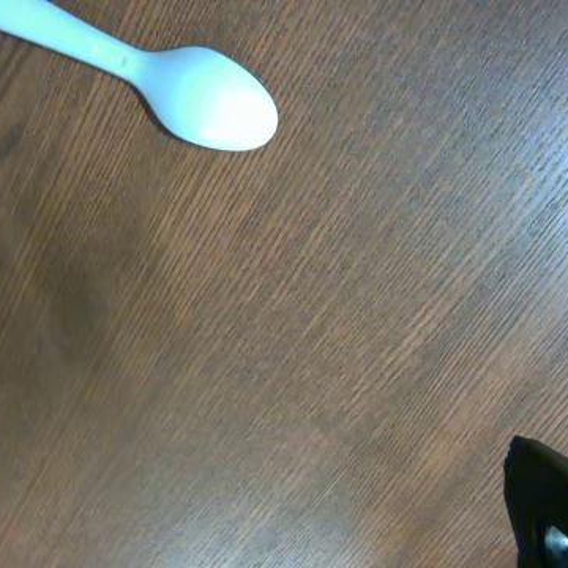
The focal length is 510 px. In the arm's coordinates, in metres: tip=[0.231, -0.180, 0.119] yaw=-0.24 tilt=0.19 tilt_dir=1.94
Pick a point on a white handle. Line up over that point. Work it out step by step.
White handle: pixel (67, 40)
Where the gripper would land: (267, 284)
Gap right in the image ≈ -0.078 m
Gap up in the image ≈ 0.096 m
Image right, in the arm's axes = (cos(yaw), sin(yaw)) = (cos(-0.24), sin(-0.24)) = (0.971, -0.238)
Image up, in the arm's axes = (-sin(yaw), cos(yaw)) = (0.238, 0.971)
Move = gap right × image right + gap up × image up = -0.078 × (0.971, -0.238) + 0.096 × (0.238, 0.971) = (-0.053, 0.112) m
Target = tip + move = (0.231, -0.180) + (-0.053, 0.112) = (0.178, -0.068) m
Length of the move = √((-0.053)² + 0.112²) = 0.124 m
Lined up to begin with (within 0.02 m)? 0.124 ≥ 0.02, so no
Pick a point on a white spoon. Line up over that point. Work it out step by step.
White spoon: pixel (210, 101)
Where the gripper would land: (267, 284)
Gap right in the image ≈ -0.022 m
Gap up in the image ≈ 0.073 m
Image right, in the arm's axes = (cos(yaw), sin(yaw)) = (cos(-0.24), sin(-0.24)) = (0.971, -0.238)
Image up, in the arm's axes = (-sin(yaw), cos(yaw)) = (0.238, 0.971)
Move = gap right × image right + gap up × image up = -0.022 × (0.971, -0.238) + 0.073 × (0.238, 0.971) = (-0.004, 0.076) m
Target = tip + move = (0.231, -0.180) + (-0.004, 0.076) = (0.227, -0.104) m
Length of the move = √((-0.004)² + 0.076²) = 0.076 m
Lined up to begin with (within 0.02 m)? 0.076 ≥ 0.02, so no
